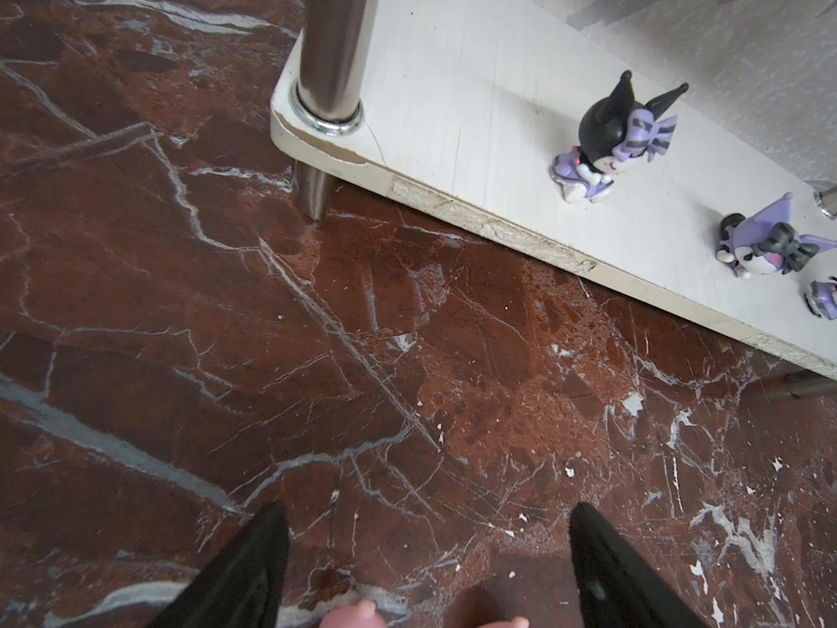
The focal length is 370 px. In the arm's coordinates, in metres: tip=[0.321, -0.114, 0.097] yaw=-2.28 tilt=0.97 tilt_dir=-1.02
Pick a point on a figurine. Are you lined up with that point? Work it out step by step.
Figurine: pixel (620, 131)
Going straight down, the gripper lands at: (350, 518)
Error right in the picture ≈ 0.084 m
Error up in the picture ≈ 0.146 m
Picture right, in the arm's axes = (cos(yaw), sin(yaw)) = (cos(-2.28), sin(-2.28)) = (-0.651, -0.759)
Picture up, in the arm's axes = (-sin(yaw), cos(yaw)) = (0.759, -0.651)
Move = error right × picture right + error up × picture up = 0.084 × (-0.651, -0.759) + 0.146 × (0.759, -0.651) = (0.056, -0.159) m
Goal = tip + move = (0.321, -0.114) + (0.056, -0.159) = (0.377, -0.273) m
Length of the move = √(0.056² + (-0.159)²) = 0.169 m
Lined up (within 0.02 m)? 0.169 ≥ 0.02, so no
